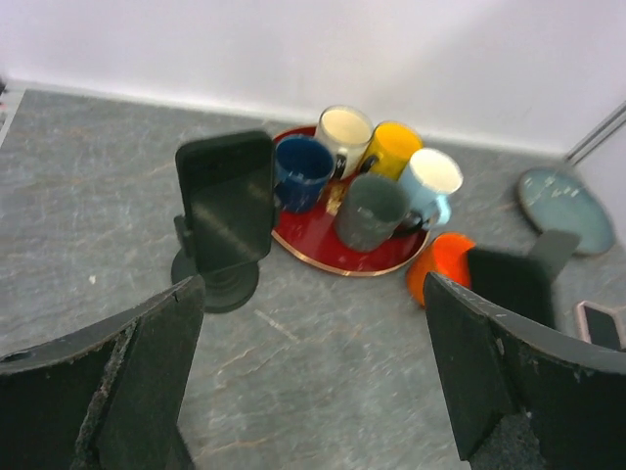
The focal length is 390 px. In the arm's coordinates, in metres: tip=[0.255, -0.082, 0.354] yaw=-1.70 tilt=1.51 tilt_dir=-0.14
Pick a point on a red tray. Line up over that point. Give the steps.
Red tray: pixel (305, 234)
Spot straight below the gripper: (233, 430)
Error right in the image ≈ 0.072 m
Error up in the image ≈ 0.268 m
Image right, in the arm's axes = (cos(yaw), sin(yaw)) = (cos(-1.70), sin(-1.70)) = (-0.129, -0.992)
Image up, in the arm's axes = (-sin(yaw), cos(yaw)) = (0.992, -0.129)
Move = error right × image right + error up × image up = 0.072 × (-0.129, -0.992) + 0.268 × (0.992, -0.129) = (0.257, -0.106) m
New position = tip + move = (0.255, -0.082) + (0.257, -0.106) = (0.512, -0.188) m
Distance to move = √(0.257² + (-0.106)²) = 0.278 m
Lined up to begin with (within 0.02 m)? 0.278 ≥ 0.02, so no
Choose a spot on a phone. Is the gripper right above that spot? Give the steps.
Phone: pixel (225, 170)
Spot straight below the gripper: (233, 430)
Error right in the image ≈ -0.046 m
Error up in the image ≈ 0.139 m
Image right, in the arm's axes = (cos(yaw), sin(yaw)) = (cos(-1.70), sin(-1.70)) = (-0.129, -0.992)
Image up, in the arm's axes = (-sin(yaw), cos(yaw)) = (0.992, -0.129)
Move = error right × image right + error up × image up = -0.046 × (-0.129, -0.992) + 0.139 × (0.992, -0.129) = (0.144, 0.028) m
New position = tip + move = (0.255, -0.082) + (0.144, 0.028) = (0.399, -0.054) m
Distance to move = √(0.144² + 0.028²) = 0.147 m
Lined up (within 0.02 m)? 0.147 ≥ 0.02, so no
